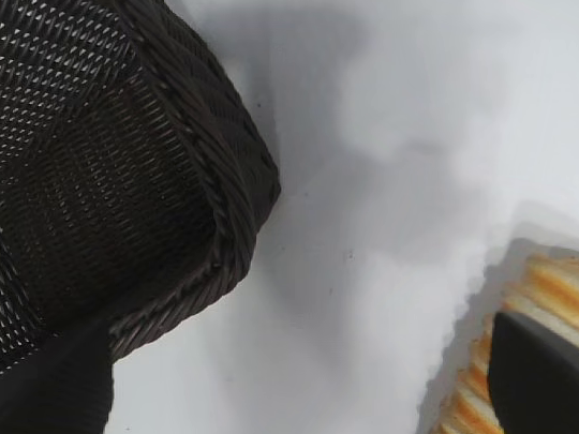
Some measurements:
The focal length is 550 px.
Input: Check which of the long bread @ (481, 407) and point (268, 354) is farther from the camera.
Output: Point (268, 354) is the more distant one.
